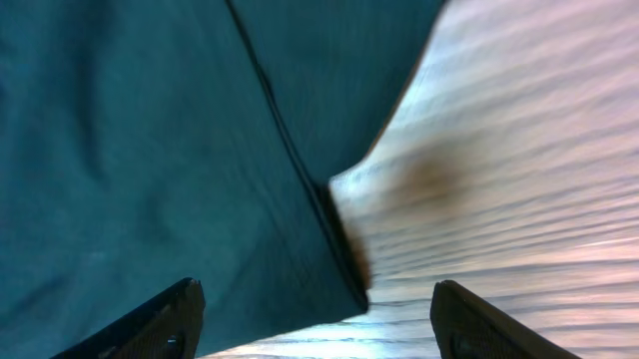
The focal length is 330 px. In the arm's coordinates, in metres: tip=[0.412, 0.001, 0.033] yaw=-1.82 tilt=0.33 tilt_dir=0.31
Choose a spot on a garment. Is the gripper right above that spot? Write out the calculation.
Garment: at (192, 108)
Spot straight below the gripper: (334, 246)
Gap right in the image ≈ -0.062 m
Gap up in the image ≈ 0.057 m
Image right, in the arm's axes = (cos(yaw), sin(yaw)) = (cos(-1.82), sin(-1.82)) = (-0.247, -0.969)
Image up, in the arm's axes = (-sin(yaw), cos(yaw)) = (0.969, -0.247)
Move = gap right × image right + gap up × image up = -0.062 × (-0.247, -0.969) + 0.057 × (0.969, -0.247) = (0.071, 0.046) m
New position = tip + move = (0.412, 0.001) + (0.071, 0.046) = (0.483, 0.047) m
Distance to move = √(0.071² + 0.046²) = 0.085 m
Lined up (within 0.02 m)? 0.085 ≥ 0.02, so no
